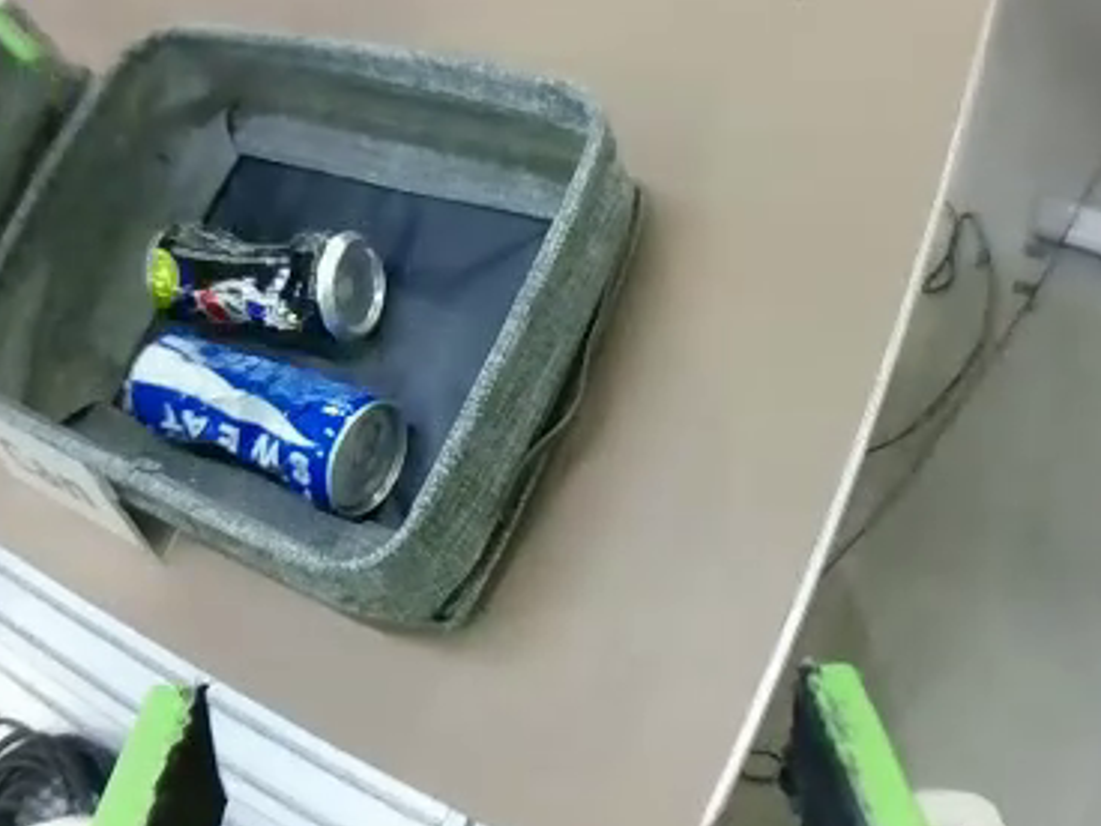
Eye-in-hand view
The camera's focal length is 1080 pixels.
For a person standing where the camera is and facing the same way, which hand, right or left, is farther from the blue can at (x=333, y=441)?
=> right
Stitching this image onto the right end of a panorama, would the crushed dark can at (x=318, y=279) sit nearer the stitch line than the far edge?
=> yes
